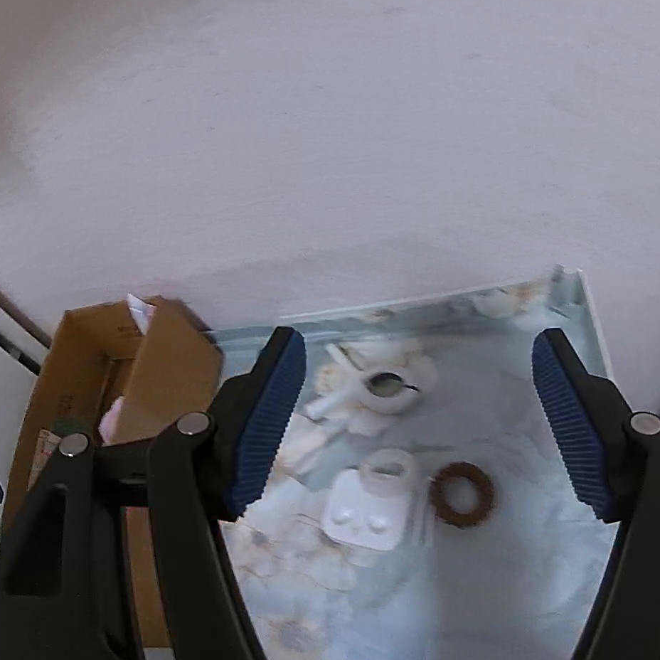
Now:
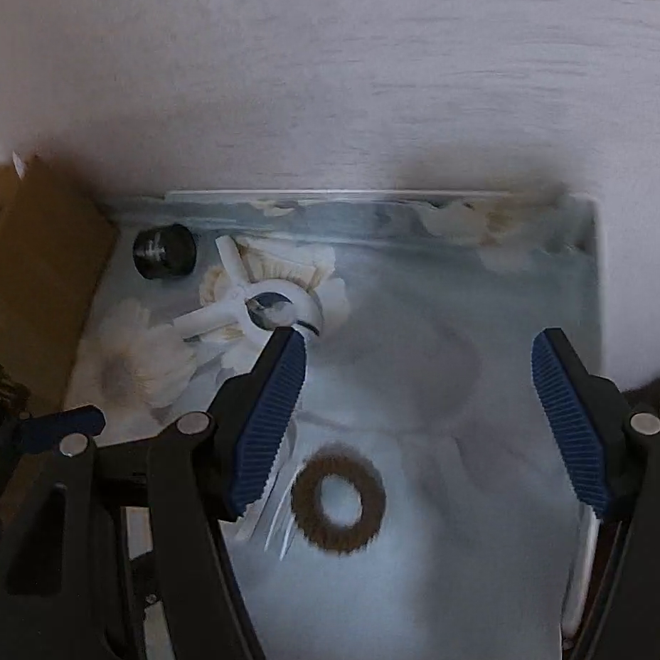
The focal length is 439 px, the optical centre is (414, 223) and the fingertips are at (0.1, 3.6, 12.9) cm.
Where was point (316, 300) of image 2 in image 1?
[413, 371]
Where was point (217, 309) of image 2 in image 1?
[336, 394]
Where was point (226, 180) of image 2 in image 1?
[325, 303]
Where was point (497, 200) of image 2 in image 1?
[519, 284]
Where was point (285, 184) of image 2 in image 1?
[375, 300]
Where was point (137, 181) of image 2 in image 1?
[245, 313]
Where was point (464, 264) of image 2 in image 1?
[507, 329]
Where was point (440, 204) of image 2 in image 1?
[485, 294]
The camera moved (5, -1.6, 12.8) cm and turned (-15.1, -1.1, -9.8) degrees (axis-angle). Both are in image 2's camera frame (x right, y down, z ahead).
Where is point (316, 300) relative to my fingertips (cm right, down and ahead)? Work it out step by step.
Match in image 1: (413, 371)
Lens distortion: small
Without the rotation = (413, 371) rotated by (15.1, 1.1, 9.8) degrees = (407, 249)
Parallax in x = 407 - 316 = 91 px
Pixels from centre = 407 - 414 = -7 px
Depth = (focal length × move right - pixels from centre × move ahead) / parallax = (439 × 5 - (-7) × 12.8) / 91 = (2195 - (-89.6)) / 91 = 2284.6 / 91 = 25.1 cm
Right of the camera ≈ -5.8 cm
Down from the camera ≈ 4.5 cm
From the fingertips = (right, down, depth) - fingertips = (-5.8, 4.5, 25.1) - (0.1, 3.6, 12.9) = (-5.9, 0.9, 12.2) cm
Between the fingers? no
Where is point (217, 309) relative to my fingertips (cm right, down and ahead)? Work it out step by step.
Match in image 1: (336, 394)
Lens distortion: too large to triangulate
Estimated depth ≈ 24.0 cm
Right of the camera ≈ -11.8 cm
Down from the camera ≈ 5.1 cm
From the fingertips = (right, down, depth) - fingertips = (-11.8, 5.1, 24.0) - (0.1, 3.6, 12.9) = (-11.9, 1.5, 11.1) cm
Between the fingers? no
